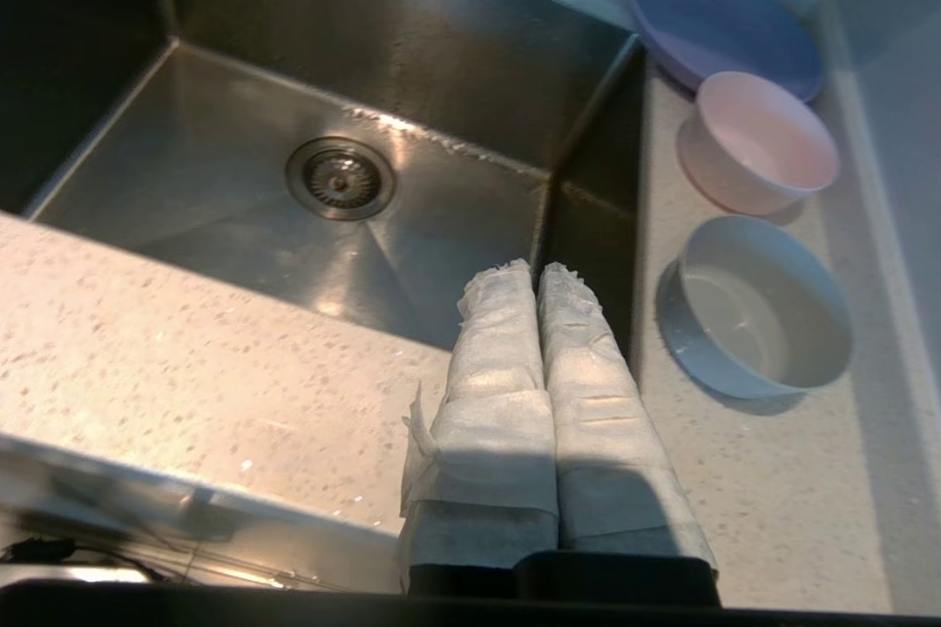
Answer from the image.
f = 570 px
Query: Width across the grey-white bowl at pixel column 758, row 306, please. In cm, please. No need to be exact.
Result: 12cm
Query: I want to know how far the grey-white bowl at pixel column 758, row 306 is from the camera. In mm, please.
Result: 392mm
